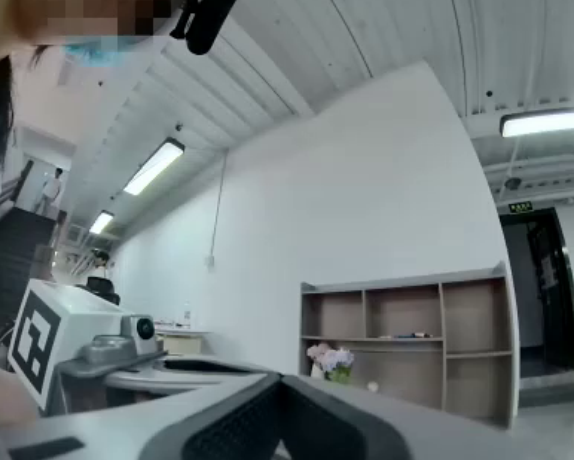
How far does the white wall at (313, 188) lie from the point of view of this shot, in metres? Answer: approx. 1.504 metres
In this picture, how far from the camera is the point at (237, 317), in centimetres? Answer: approx. 147.2 centimetres
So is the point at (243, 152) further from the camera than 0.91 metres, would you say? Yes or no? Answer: yes
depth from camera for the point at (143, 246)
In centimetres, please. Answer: approx. 307.2 centimetres
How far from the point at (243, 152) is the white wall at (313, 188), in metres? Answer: approx. 1.072 metres
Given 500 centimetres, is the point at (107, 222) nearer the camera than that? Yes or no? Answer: yes
